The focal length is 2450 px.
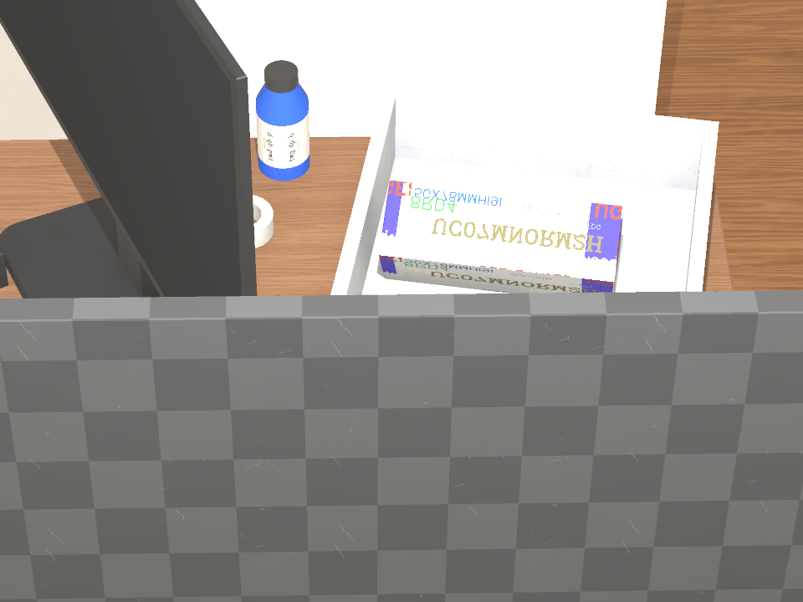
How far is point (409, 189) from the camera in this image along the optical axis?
2.07m

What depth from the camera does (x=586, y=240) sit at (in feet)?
6.71

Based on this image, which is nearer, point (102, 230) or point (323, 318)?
point (323, 318)

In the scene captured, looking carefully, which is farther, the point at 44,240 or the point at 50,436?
the point at 44,240

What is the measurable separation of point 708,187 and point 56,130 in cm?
89.6

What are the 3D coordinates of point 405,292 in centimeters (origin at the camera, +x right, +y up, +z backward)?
(0.3, 0.8, -210.7)

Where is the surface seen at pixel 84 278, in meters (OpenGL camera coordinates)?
(-0.273, 0.019, -2.105)

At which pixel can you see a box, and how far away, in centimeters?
(498, 240), 205.0 centimeters

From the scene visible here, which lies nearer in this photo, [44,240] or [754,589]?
[754,589]

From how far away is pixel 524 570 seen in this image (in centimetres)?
163.6

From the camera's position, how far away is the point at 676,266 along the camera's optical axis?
2134 mm

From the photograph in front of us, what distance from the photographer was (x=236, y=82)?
160.5 cm

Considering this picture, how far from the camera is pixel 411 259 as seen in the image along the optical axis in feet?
6.73

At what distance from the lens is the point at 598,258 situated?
2039 mm

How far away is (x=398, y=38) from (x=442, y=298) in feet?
3.90

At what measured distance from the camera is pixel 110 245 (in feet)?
7.01

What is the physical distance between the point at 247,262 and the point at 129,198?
0.29 m

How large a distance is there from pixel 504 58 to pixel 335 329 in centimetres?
122.7
